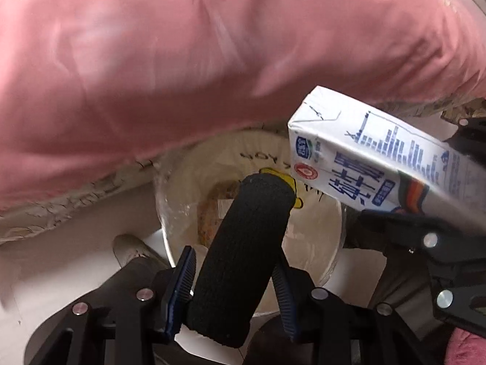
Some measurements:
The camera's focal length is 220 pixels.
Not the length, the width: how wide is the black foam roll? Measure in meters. 0.030 m
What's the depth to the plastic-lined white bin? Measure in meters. 0.347 m
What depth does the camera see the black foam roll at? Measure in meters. 0.091 m
